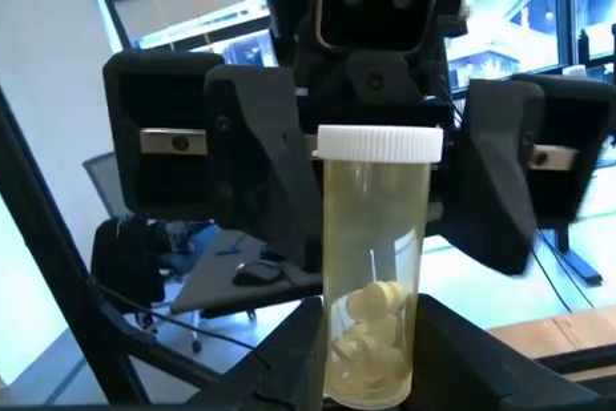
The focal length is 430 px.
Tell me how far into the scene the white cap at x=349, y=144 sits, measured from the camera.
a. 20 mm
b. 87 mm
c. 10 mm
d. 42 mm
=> b
